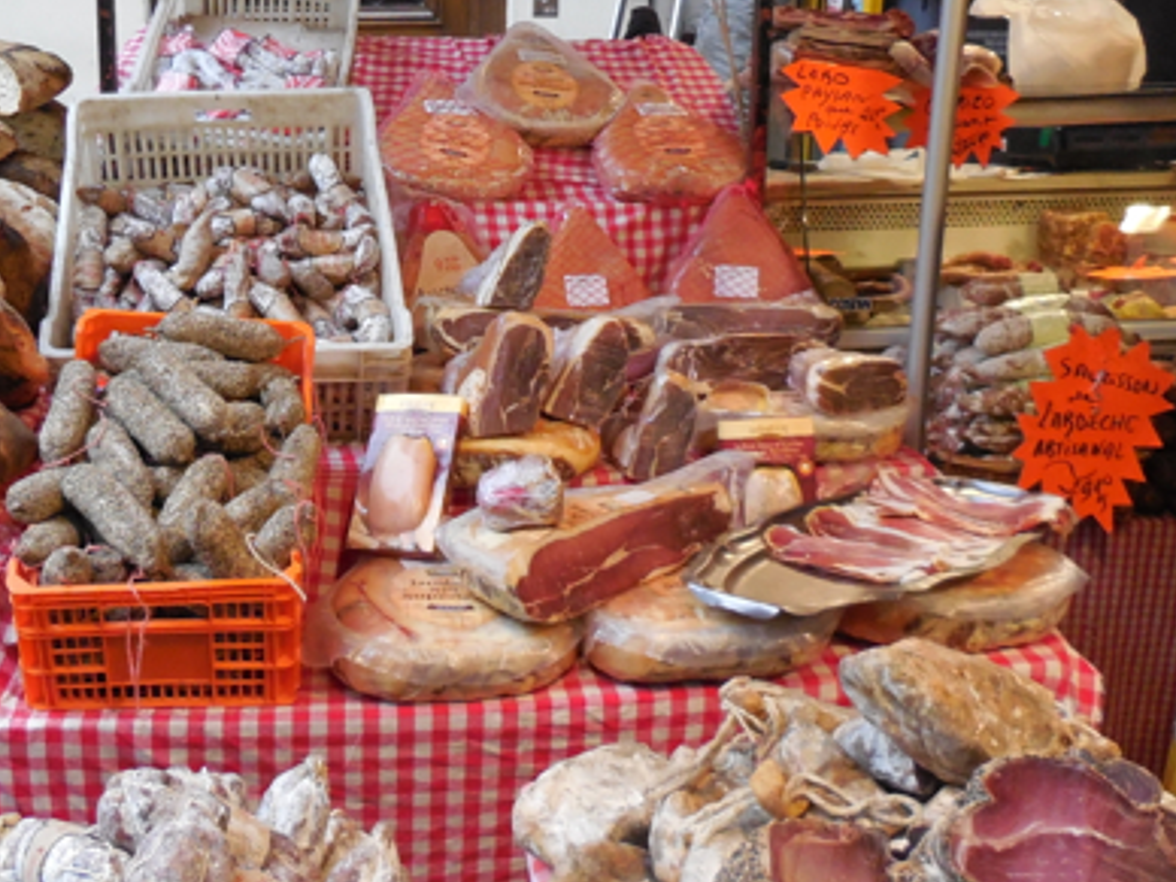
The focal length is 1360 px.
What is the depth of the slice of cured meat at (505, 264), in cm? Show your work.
Endpoints: (465, 297), (548, 227)
Actual size: about 21.8 cm
Apparent size = sqrt((548 - 465)^2 + (297 - 227)^2) = 109 px
Depth = focal length * actual size / apparent size = 1360 * 21.8 / 109 = 272.0 cm
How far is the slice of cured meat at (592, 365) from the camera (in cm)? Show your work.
Endpoints: (605, 314), (577, 426)
Actual size: about 21.5 cm
Apparent size = sqrt((605 - 577)^2 + (426 - 314)^2) = 115 px
Depth = focal length * actual size / apparent size = 1360 * 21.5 / 115 = 254.3 cm
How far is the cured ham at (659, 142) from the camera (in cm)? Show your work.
Endpoints: (592, 147), (742, 147)
Actual size: about 37.1 cm
Apparent size = 742 - 592 = 150 px
Depth = focal length * actual size / apparent size = 1360 * 37.1 / 150 = 336.4 cm
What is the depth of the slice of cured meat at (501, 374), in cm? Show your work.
Endpoints: (501, 313), (500, 437)
Actual size: about 22.0 cm
Apparent size = sqrt((501 - 500)^2 + (437 - 313)^2) = 124 px
Depth = focal length * actual size / apparent size = 1360 * 22.0 / 124 = 241.3 cm
